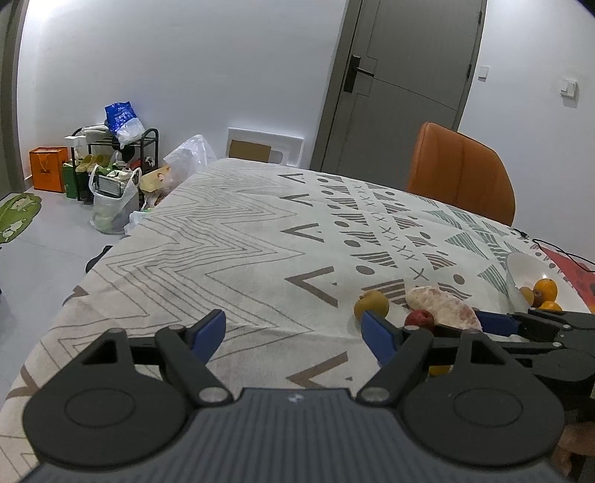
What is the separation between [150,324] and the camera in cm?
16.0

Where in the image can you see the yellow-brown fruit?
[370,304]

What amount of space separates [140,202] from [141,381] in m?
1.67

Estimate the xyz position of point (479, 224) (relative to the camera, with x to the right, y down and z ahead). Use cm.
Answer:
(36.5, -4.7, 46.1)

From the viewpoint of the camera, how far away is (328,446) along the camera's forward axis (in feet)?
0.14

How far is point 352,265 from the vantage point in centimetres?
25.2

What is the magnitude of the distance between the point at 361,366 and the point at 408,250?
0.17 meters

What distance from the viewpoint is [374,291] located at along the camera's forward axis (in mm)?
205

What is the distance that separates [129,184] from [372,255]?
4.723 ft

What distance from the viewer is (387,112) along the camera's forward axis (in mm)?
1460

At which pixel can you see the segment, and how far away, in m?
(442,307), 0.214 m

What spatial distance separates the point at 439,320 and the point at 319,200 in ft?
0.76

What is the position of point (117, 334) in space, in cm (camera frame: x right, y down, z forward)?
(-6.4, 3.1, 8.1)

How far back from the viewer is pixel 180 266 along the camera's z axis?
0.21 m

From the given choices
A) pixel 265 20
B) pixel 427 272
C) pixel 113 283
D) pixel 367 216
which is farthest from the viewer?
pixel 265 20

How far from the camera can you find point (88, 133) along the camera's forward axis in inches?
50.56

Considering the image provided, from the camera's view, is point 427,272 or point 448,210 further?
point 448,210

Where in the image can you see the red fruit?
[419,318]

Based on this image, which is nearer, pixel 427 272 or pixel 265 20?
pixel 427 272

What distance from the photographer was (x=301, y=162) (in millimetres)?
1647
